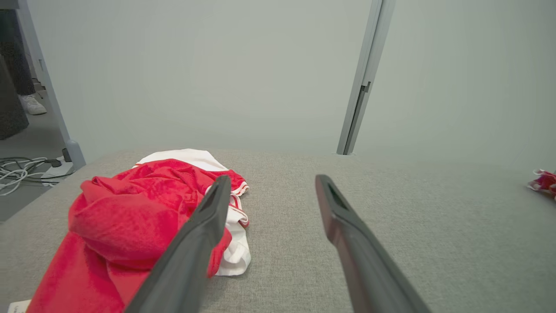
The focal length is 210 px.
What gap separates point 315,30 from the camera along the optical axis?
613mm

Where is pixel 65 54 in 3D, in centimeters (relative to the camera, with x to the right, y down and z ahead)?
(-62.2, -28.6, 59.7)

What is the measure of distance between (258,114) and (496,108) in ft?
2.818

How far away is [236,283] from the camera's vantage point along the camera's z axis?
0.649 ft

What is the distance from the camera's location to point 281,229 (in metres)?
0.258

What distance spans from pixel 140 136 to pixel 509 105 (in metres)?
1.321

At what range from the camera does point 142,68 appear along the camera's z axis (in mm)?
633

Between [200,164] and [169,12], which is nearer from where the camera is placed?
[200,164]

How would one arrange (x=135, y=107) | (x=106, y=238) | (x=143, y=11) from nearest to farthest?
(x=106, y=238)
(x=143, y=11)
(x=135, y=107)

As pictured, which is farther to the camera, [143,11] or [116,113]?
[116,113]

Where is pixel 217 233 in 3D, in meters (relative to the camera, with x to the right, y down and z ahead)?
(-0.022, 0.031, 0.080)

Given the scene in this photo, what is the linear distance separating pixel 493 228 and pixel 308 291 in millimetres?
286

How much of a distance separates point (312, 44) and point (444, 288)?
2.044ft

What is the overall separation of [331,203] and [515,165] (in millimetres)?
1241

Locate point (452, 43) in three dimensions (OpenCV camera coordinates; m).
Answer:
(0.546, -0.338, 0.643)

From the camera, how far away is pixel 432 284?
0.685ft

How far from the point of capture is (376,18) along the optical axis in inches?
24.05

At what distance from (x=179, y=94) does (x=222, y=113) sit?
0.145 metres

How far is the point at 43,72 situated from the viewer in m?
0.602

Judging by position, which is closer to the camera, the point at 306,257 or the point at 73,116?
the point at 306,257

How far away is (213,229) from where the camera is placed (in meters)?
0.077

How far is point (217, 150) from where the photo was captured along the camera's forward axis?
45.9cm

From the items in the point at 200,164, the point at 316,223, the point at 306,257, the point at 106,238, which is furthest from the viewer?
the point at 200,164
